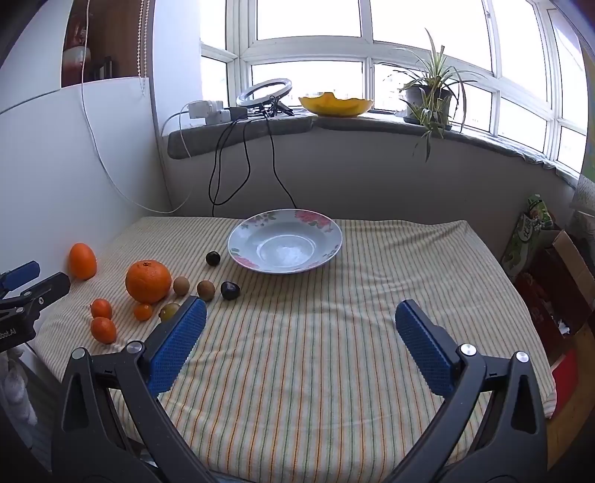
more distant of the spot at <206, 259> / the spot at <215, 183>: spot at <215, 183>
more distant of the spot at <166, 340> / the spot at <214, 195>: spot at <214, 195>
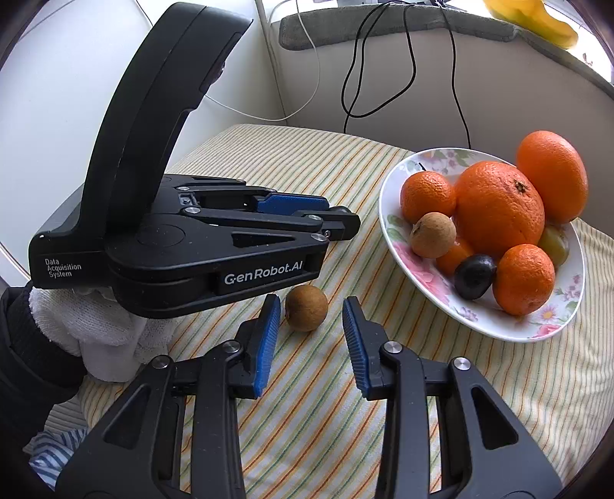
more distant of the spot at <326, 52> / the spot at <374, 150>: spot at <326, 52>
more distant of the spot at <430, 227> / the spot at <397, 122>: spot at <397, 122>
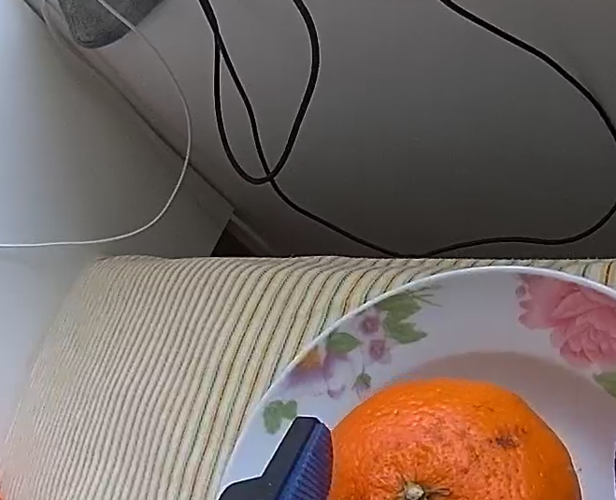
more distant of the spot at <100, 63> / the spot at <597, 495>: spot at <100, 63>
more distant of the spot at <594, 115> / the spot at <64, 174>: spot at <64, 174>
